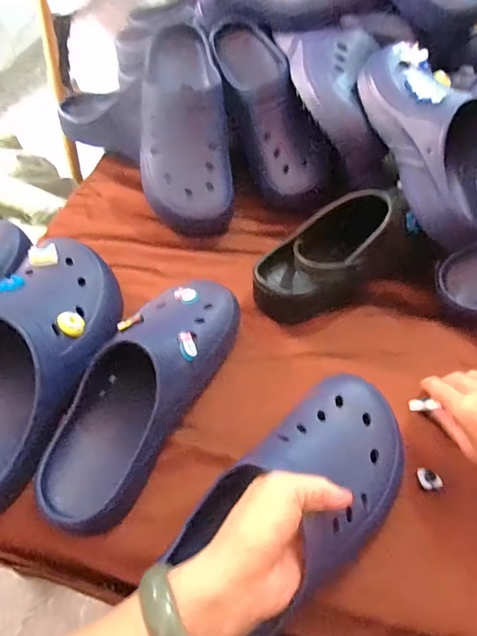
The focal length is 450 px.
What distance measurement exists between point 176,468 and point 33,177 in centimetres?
88.2

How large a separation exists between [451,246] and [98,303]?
38.1 centimetres

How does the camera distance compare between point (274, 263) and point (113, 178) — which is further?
point (113, 178)

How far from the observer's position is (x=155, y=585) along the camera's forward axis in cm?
26.6

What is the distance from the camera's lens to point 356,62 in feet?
1.811

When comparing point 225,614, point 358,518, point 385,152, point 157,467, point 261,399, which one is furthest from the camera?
point 385,152

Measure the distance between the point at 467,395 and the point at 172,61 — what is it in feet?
1.817

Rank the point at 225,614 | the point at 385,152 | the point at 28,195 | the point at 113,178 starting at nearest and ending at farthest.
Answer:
1. the point at 225,614
2. the point at 385,152
3. the point at 113,178
4. the point at 28,195

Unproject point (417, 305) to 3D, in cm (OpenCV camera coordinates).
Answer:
(21.1, -1.5, 52.9)

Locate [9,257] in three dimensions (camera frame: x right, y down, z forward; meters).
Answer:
(-0.248, -0.066, 0.486)

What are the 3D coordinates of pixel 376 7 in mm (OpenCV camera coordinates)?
(231, -519, 752)

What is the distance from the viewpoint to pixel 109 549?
0.376m

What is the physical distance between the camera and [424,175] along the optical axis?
46.6 cm

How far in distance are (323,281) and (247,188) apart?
191 mm

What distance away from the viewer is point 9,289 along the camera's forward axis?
437 millimetres

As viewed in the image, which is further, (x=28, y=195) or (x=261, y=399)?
(x=28, y=195)

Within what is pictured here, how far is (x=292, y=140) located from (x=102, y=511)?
0.478 meters

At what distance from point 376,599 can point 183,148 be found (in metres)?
0.503

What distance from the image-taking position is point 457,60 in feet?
2.368

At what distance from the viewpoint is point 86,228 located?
592 millimetres

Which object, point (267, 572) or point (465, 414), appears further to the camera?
point (465, 414)

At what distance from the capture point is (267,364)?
472mm

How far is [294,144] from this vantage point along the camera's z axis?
0.581 metres
